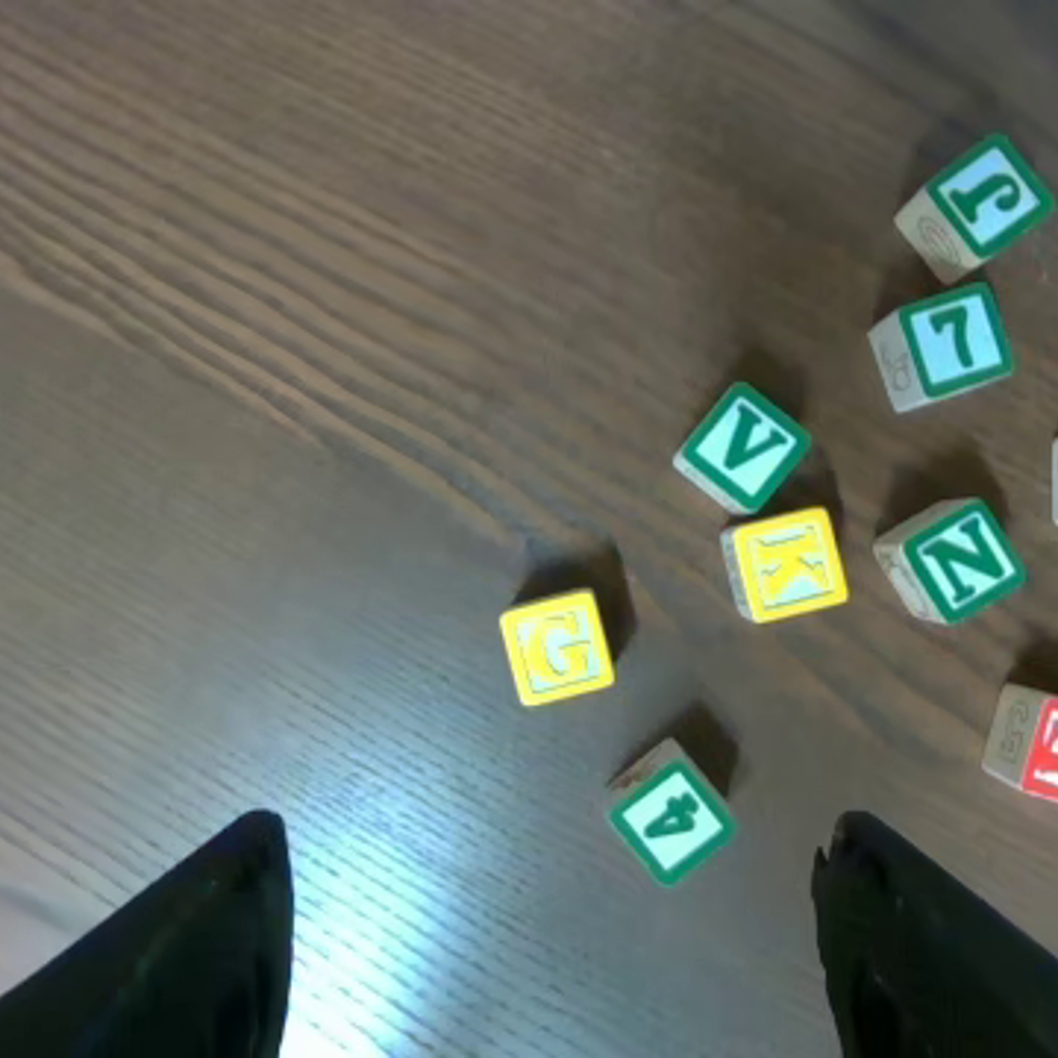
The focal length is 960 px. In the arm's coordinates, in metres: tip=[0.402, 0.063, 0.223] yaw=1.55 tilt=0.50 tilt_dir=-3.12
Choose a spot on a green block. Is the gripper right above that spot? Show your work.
Green block: pixel (747, 445)
Where the gripper would land: (554, 666)
Gap right in the image: about 0.059 m
Gap up in the image: about 0.069 m
Image right, in the arm's axes = (cos(yaw), sin(yaw)) = (cos(1.55), sin(1.55)) = (0.021, 1.000)
Image up, in the arm's axes = (-sin(yaw), cos(yaw)) = (-1.000, 0.021)
Move = gap right * image right + gap up * image up = 0.059 * (0.021, 1.000) + 0.069 * (-1.000, 0.021) = (-0.068, 0.060) m
New position = tip + move = (0.402, 0.063) + (-0.068, 0.060) = (0.334, 0.123) m
Distance to move = sqrt((-0.068)^2 + 0.060^2) = 0.091 m
Lined up (within 0.02 m)? 0.091 >= 0.02, so no
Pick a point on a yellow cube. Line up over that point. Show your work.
Yellow cube: pixel (551, 627)
Where the gripper would land: (554, 666)
Gap right in the image: about -0.001 m
Gap up in the image: about 0.012 m
Image right, in the arm's axes = (cos(yaw), sin(yaw)) = (cos(1.55), sin(1.55)) = (0.021, 1.000)
Image up, in the arm's axes = (-sin(yaw), cos(yaw)) = (-1.000, 0.021)
Move = gap right * image right + gap up * image up = -0.001 * (0.021, 1.000) + 0.012 * (-1.000, 0.021) = (-0.012, -0.001) m
New position = tip + move = (0.402, 0.063) + (-0.012, -0.001) = (0.390, 0.062) m
Distance to move = sqrt((-0.012)^2 + (-0.001)^2) = 0.012 m
Lined up before moving (within 0.02 m)? 0.012 < 0.02, so yes
